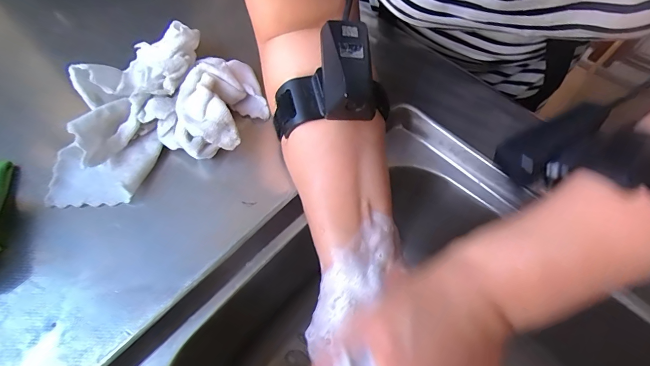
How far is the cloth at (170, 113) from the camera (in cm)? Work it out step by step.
Edges: (45, 196), (266, 101)
Actual size ~ 20.2 cm
Apparent size = sqrt((266 - 45)**2 + (196 - 101)**2) = 241 px
Focal length ~ 350 px
Depth = focal length * actual size / apparent size = 350 * 20.2 / 241 = 29.3 cm
